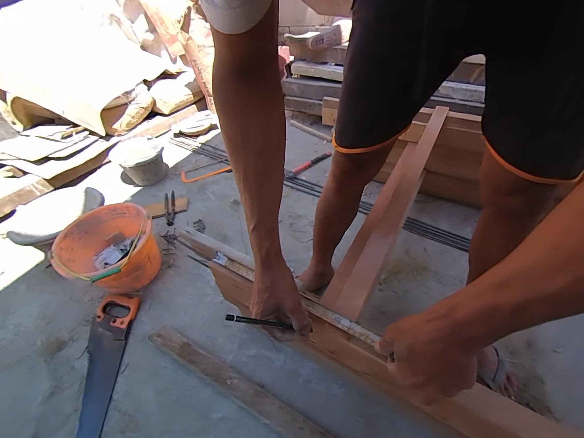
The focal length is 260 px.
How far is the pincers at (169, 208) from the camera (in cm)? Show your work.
Edge pixels: (171, 191), (172, 225)
Actual span ≈ 15.6 cm
Apparent span = √((172 − 171)² + (225 − 191)²) = 34 px
Depth = focal length × actual span / apparent span = 260 × 15.6 / 34 = 119.3 cm
